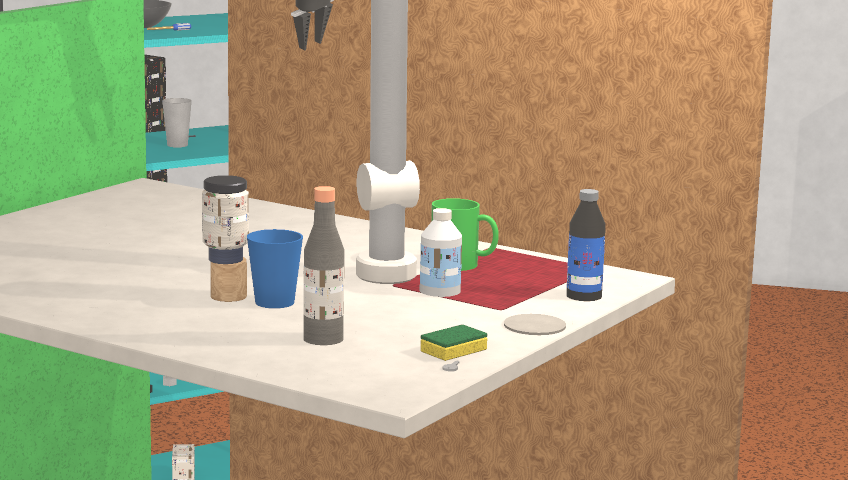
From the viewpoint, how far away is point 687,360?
11.225ft

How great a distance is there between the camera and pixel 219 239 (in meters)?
2.829

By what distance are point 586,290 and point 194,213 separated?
0.862 meters

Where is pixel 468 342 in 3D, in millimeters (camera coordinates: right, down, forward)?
(65, 150, 2636)

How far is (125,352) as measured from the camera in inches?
103.84

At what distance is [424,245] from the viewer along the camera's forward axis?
290.7 cm

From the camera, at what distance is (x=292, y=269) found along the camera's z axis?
282.7cm

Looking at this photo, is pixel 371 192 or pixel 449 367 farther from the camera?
pixel 371 192

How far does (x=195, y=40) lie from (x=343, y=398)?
185.3 centimetres

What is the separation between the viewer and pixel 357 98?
3713mm

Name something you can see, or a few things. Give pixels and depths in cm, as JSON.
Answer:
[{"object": "bottle", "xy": [586, 249], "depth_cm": 289.2}, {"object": "coaster", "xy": [534, 324], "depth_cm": 277.7}]

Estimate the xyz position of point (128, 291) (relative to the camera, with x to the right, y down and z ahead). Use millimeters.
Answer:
(-476, 83, 2907)

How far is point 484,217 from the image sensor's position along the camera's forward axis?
3.059 m

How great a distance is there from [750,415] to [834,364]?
0.578 m

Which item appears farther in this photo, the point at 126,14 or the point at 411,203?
the point at 126,14

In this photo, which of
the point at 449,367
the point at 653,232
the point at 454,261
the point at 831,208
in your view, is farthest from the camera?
the point at 831,208

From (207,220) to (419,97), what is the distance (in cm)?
90.1

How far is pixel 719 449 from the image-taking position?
342.4 cm
